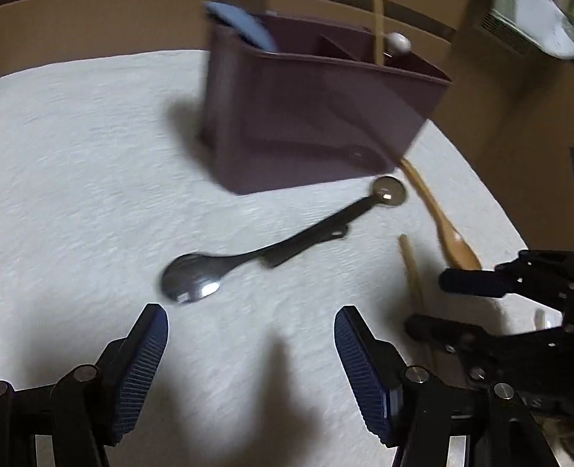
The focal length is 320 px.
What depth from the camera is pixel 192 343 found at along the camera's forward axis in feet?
0.50

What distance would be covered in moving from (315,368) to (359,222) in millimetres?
117

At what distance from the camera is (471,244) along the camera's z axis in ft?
0.87

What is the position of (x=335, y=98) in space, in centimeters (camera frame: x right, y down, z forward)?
(3.2, -8.3, 18.7)

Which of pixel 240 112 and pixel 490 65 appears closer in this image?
pixel 240 112

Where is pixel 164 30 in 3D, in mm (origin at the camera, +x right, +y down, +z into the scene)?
(-140, -244, 309)

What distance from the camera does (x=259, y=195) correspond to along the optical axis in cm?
22.5

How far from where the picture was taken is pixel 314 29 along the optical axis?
0.706 feet

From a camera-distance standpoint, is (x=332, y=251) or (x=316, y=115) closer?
(x=316, y=115)

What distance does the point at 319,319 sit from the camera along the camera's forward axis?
0.592 ft

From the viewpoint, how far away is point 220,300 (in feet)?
0.56

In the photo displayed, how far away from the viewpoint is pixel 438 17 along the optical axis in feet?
1.36

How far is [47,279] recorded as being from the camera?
14.2 cm

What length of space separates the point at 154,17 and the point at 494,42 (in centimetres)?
65.4

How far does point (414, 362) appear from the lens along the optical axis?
0.18m

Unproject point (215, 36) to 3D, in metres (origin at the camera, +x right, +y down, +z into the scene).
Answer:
(-0.037, -0.110, 0.153)

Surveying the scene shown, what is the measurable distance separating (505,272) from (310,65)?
7.08 inches

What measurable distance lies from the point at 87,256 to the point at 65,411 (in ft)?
0.42

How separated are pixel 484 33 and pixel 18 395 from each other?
76.8cm

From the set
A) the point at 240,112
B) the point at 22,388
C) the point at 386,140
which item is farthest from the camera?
the point at 386,140

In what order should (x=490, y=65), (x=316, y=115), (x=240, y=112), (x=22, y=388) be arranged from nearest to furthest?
(x=22, y=388) → (x=240, y=112) → (x=316, y=115) → (x=490, y=65)

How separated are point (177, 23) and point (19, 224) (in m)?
0.29

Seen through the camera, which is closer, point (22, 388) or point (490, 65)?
point (22, 388)
